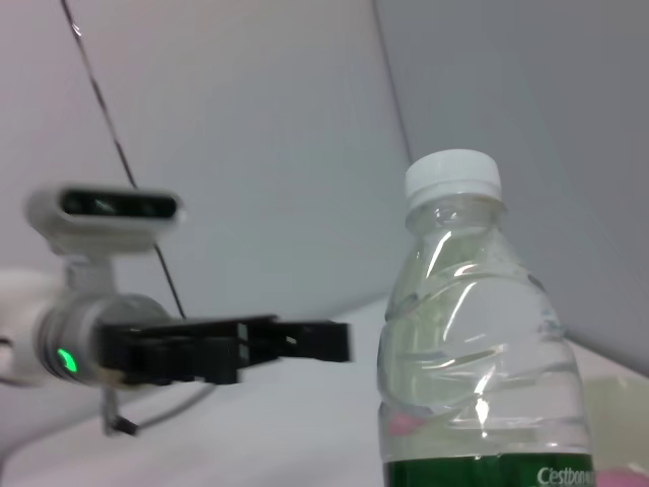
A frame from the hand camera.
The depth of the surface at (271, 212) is 31.6 in.
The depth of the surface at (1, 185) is 26.8 in.
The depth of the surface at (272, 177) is 31.2 in.
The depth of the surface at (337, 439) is 22.2 in.
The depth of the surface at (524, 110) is 23.3 in.
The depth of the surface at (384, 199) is 33.5 in.
